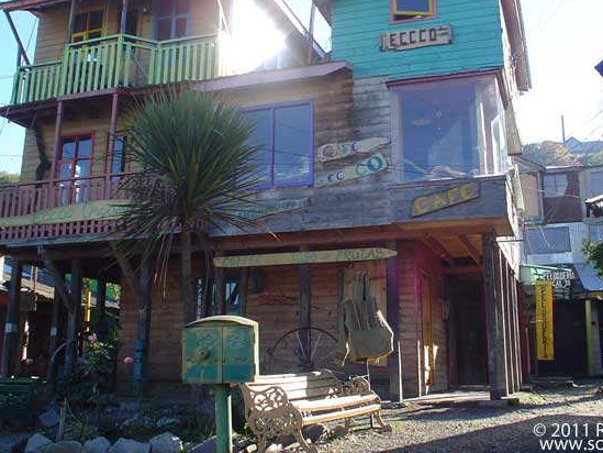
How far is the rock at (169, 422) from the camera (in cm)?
971.1
